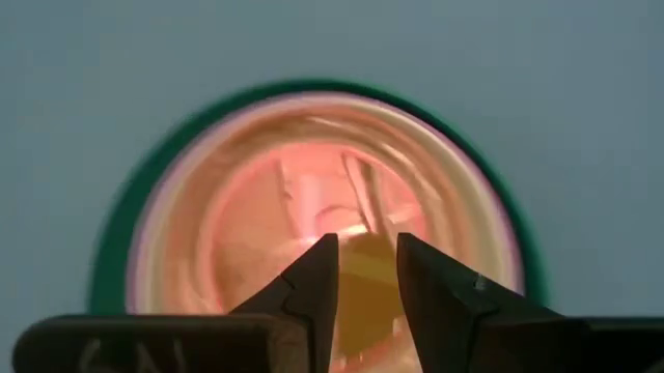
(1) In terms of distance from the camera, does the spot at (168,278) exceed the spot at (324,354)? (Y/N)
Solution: Y
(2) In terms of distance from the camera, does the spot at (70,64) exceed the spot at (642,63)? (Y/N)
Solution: Y
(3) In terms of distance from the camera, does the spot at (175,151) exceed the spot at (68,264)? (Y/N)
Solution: N
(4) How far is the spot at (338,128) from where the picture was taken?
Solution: 0.19 metres from the camera.
